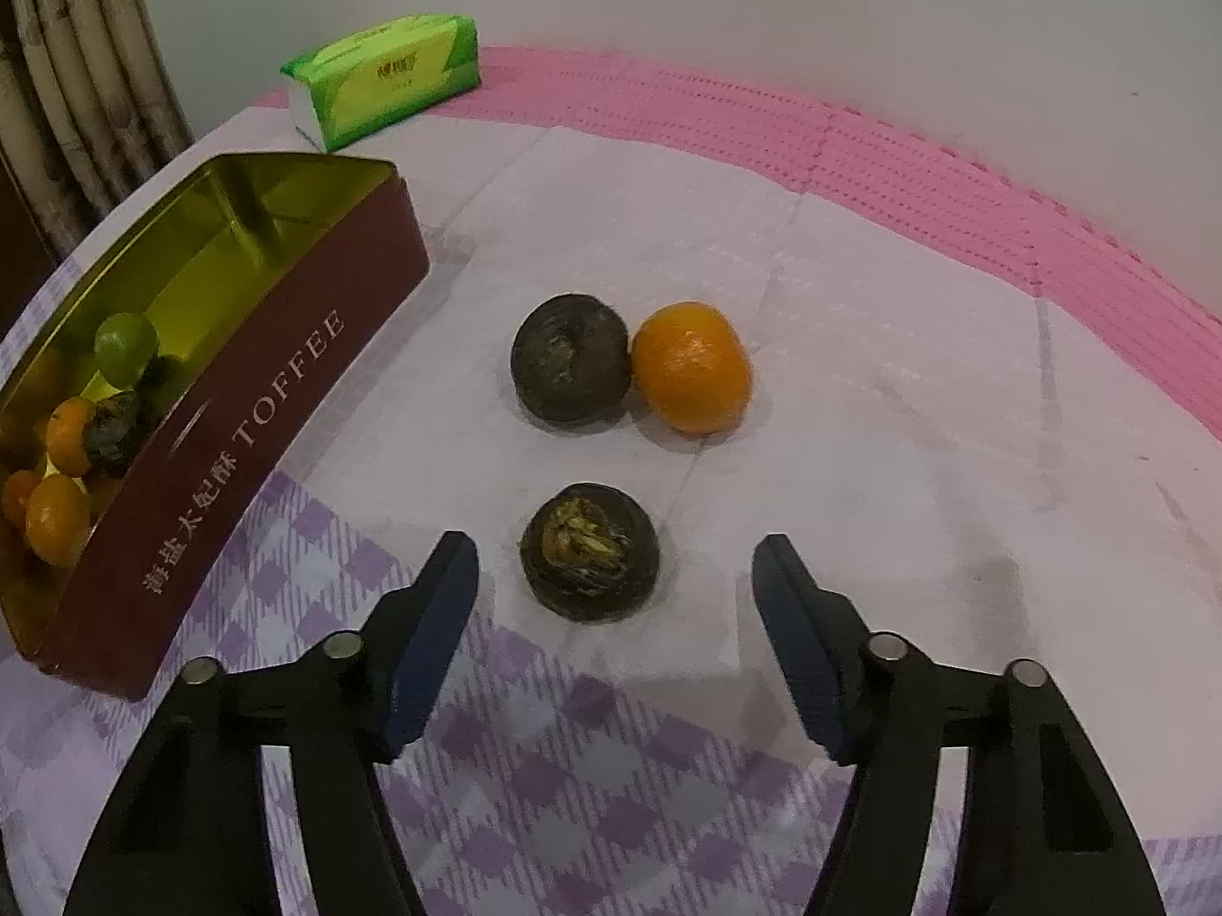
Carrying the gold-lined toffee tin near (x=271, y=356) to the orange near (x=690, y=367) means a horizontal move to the right in the frame.
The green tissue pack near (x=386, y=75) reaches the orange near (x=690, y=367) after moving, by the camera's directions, 18 centimeters to the right, 22 centimeters down and 14 centimeters back.
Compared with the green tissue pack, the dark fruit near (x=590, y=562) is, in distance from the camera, closer.
